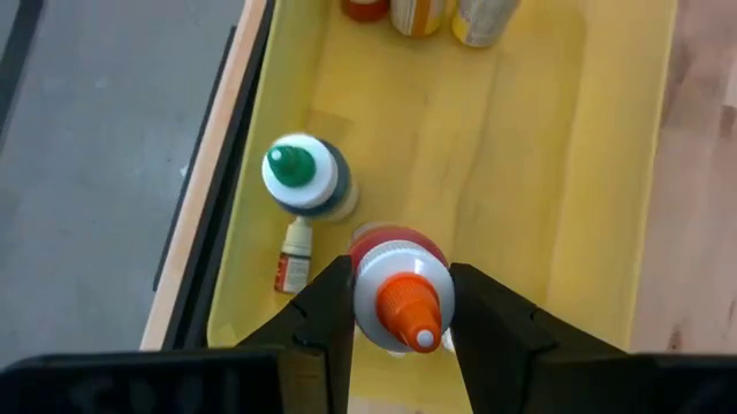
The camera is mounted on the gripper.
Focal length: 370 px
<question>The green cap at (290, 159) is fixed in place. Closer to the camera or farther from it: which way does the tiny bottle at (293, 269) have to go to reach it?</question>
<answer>closer</answer>
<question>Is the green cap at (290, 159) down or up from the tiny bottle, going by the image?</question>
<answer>up</answer>
